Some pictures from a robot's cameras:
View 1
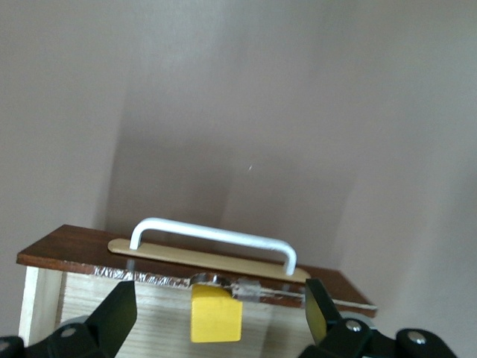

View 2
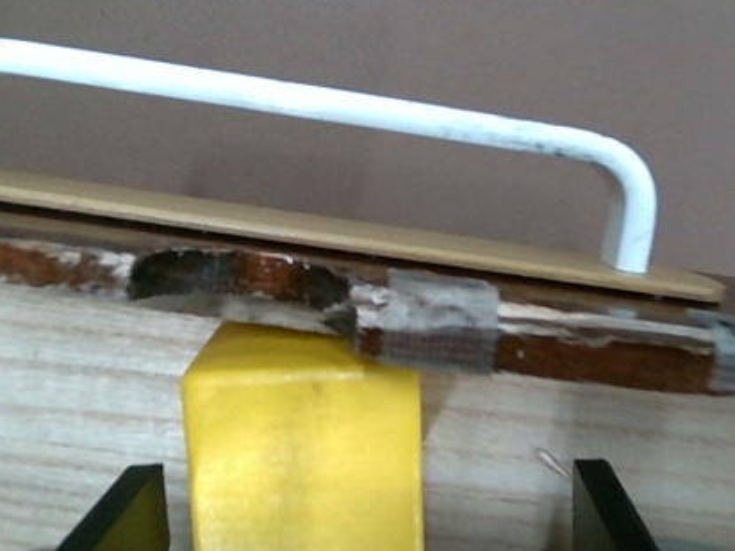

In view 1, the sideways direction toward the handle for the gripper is left.
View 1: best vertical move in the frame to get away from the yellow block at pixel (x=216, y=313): up
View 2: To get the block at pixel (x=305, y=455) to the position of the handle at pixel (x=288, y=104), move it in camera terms 1 cm to the left, 7 cm up and 1 cm forward.
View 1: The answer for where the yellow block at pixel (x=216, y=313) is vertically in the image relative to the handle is down.
